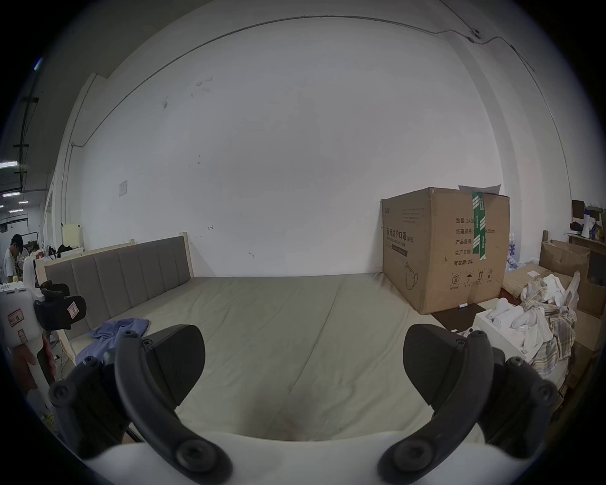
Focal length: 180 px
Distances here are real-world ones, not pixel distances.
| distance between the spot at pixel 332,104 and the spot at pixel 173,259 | 162.9 cm. |
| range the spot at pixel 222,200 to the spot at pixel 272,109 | 79.5 cm. |
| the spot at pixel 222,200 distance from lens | 123.1 cm. |
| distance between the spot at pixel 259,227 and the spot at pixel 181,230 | 73.3 cm. |
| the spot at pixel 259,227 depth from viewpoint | 122.9 cm. |
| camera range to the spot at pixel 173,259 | 110.8 cm. |
